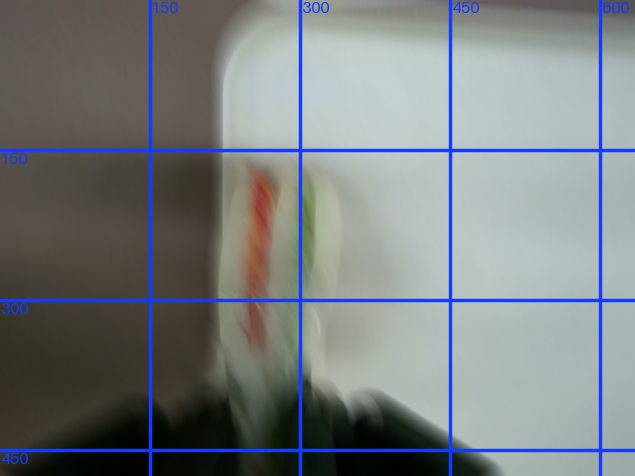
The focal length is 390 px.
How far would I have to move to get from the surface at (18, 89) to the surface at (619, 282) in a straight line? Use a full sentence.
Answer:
The surface at (619, 282) lies at a distance from the surface at (18, 89) of about 32.5 cm.
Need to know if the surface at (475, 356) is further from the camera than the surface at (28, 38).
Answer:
yep
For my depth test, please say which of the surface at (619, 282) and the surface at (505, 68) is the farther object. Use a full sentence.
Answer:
Ranking the surface at (619, 282) and the surface at (505, 68) by depth, the farther comes out as the surface at (619, 282).
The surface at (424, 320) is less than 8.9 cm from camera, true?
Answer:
nope
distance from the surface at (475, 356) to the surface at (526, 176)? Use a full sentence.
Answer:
Taking depth into account, the surface at (475, 356) and the surface at (526, 176) are 10.5 cm apart.
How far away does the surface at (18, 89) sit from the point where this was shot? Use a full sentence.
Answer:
Measured from the camera, the surface at (18, 89) is 18.7 cm away.
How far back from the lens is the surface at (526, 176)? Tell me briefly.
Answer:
The camera depth at the surface at (526, 176) is 19.3 cm.
